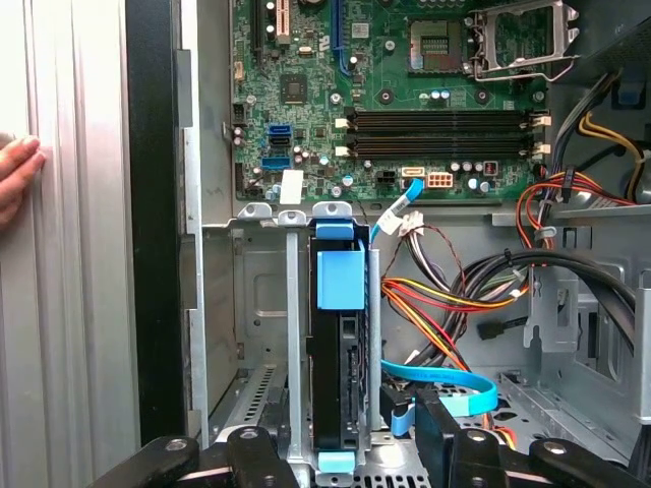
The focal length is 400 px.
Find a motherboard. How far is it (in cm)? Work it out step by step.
Pixel: (358, 94)
Edges: (233, 101), (544, 101)
Size in the image = 544 - 233 = 311 px
True size ~ 24.2 cm
Depth = focal length * true size / size in the image = 400 * 24.2 / 311 = 31.1 cm
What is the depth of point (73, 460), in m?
0.353
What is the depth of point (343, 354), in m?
0.186
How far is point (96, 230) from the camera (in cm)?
34.1
